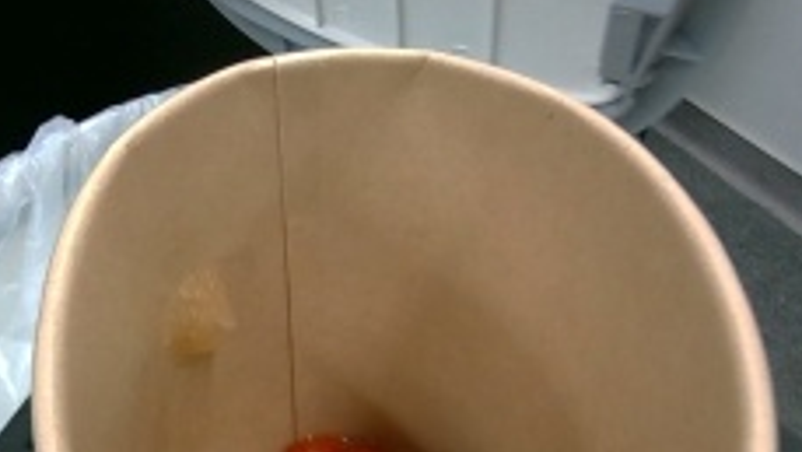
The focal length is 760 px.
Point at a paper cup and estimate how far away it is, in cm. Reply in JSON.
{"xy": [386, 254], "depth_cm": 12.2}
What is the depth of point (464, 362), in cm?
12.9
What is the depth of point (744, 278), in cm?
140.3
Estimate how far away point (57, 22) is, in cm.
101.1
